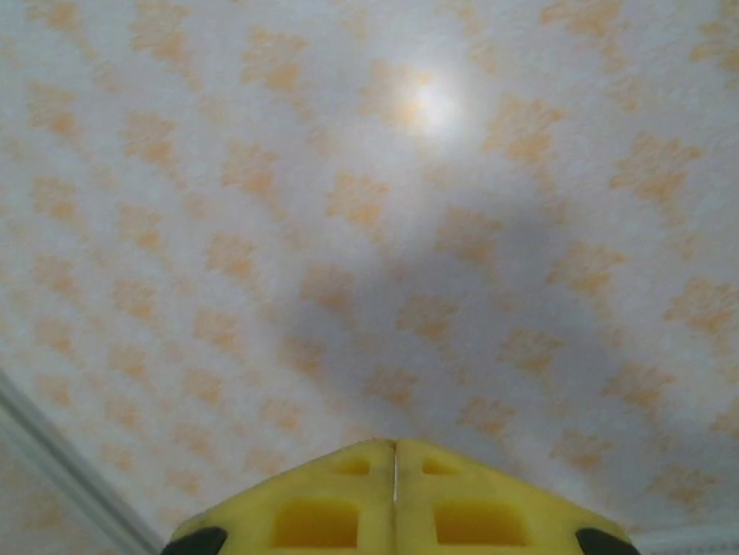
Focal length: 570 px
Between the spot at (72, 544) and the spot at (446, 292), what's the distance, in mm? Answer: roughly 643 mm
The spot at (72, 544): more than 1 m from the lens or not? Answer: no
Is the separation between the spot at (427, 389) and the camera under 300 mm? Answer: no
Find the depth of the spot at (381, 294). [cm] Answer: roughly 50.4 cm
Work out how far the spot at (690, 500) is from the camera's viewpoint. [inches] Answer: roughly 20.6 in
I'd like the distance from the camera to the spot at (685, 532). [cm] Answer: roughly 53.6 cm
